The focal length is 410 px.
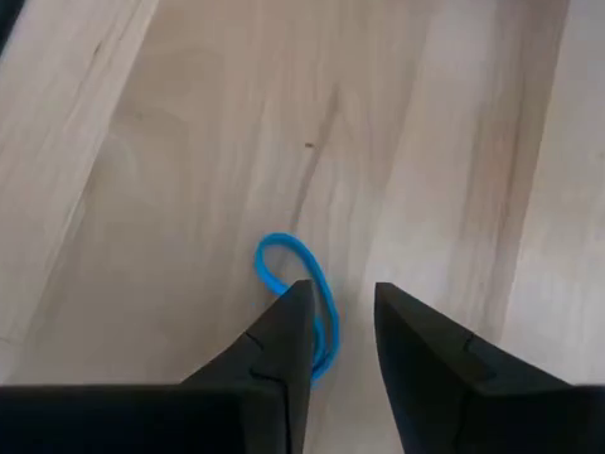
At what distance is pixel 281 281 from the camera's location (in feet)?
0.408

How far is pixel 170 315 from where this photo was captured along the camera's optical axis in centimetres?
12.2

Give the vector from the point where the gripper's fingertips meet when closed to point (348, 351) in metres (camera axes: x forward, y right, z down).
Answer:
(0.013, 0.002, 0.018)

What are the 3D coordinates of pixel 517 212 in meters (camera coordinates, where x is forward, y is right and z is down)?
(0.130, 0.069, -0.005)

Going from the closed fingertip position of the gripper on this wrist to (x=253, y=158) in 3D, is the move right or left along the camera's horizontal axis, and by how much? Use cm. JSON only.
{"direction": "left", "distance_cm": 2.7}

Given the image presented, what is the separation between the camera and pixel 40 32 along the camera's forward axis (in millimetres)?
137

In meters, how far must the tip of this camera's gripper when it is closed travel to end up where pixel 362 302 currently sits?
0.017

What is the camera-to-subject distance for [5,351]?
0.393 feet

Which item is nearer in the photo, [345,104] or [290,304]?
[290,304]

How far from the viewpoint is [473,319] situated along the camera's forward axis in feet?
0.406

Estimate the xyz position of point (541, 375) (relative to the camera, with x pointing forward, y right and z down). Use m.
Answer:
(0.062, 0.037, 0.023)

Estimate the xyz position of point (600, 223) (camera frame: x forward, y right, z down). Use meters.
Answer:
(0.130, 0.096, -0.001)

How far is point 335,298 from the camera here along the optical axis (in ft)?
0.407

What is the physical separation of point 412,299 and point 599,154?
0.093 meters

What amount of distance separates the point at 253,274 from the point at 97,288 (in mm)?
47

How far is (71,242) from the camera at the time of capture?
12.6cm

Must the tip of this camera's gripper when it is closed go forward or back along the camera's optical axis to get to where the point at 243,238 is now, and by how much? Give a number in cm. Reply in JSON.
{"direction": "forward", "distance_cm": 1.8}

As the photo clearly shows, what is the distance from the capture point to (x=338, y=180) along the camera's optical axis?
0.130 m

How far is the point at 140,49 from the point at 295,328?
0.112m

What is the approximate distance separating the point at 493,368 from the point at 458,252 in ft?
0.224

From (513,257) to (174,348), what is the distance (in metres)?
0.108

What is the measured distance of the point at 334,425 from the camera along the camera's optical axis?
118mm

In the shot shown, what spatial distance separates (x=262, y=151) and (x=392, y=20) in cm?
6.5

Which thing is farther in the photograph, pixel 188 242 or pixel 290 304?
pixel 188 242

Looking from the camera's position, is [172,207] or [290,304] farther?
[172,207]
